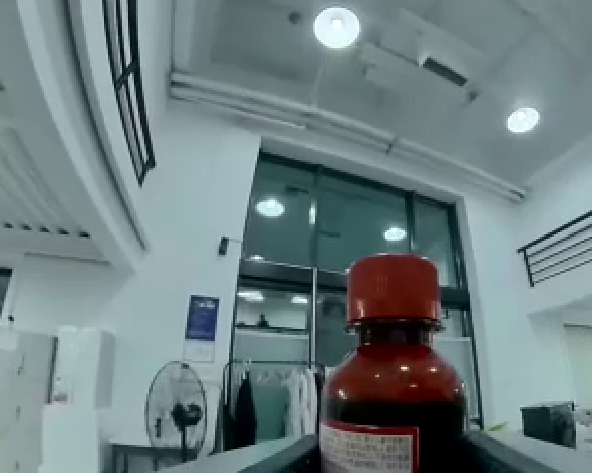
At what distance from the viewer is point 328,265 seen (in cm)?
434.1

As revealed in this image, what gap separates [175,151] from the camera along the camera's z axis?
4.135 meters

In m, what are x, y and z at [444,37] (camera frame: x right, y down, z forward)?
(1.833, -2.864, 3.583)

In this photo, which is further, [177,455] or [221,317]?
[221,317]

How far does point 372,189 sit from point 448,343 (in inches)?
117.43

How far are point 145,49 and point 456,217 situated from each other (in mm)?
5481

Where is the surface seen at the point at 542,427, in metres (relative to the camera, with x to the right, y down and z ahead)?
(3.243, 2.593, 2.671)

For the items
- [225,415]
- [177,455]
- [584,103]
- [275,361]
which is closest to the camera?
[177,455]

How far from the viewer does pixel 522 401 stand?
3579 mm

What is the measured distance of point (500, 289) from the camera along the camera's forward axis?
453.0cm

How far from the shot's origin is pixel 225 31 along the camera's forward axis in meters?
4.499

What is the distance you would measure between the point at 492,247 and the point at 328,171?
3.373 meters

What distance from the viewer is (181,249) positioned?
11.719ft

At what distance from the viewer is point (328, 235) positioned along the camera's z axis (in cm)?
458.4

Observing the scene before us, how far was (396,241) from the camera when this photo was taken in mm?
4920

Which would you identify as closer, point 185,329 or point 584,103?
point 185,329

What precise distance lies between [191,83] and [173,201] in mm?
1691

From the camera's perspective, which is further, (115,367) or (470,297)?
(470,297)

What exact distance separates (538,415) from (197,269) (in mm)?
4892

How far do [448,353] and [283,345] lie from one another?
2657mm

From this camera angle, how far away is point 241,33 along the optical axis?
450.4 centimetres

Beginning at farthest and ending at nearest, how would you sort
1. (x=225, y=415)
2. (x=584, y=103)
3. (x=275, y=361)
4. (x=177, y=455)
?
(x=584, y=103) > (x=275, y=361) > (x=225, y=415) > (x=177, y=455)

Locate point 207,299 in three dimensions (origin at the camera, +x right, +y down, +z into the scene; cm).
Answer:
(-98.7, 67.1, 338.9)
